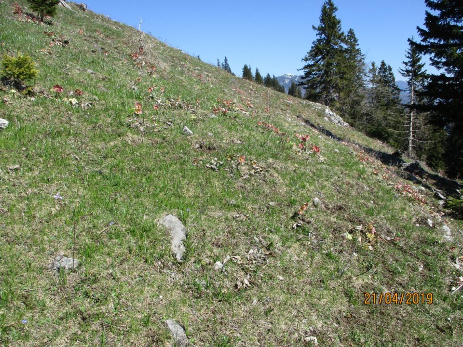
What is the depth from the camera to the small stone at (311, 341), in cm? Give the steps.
Edge pixels: (303, 338), (317, 342)
Actual span across the view ≈ 22.6 cm
Span in pixels = √((317 − 303)² + (342 − 338)²) = 15 px
Focal length ≈ 250 px
Distance = focal length × actual span / span in pixels = 250 × 22.6 / 15 = 376.7 cm
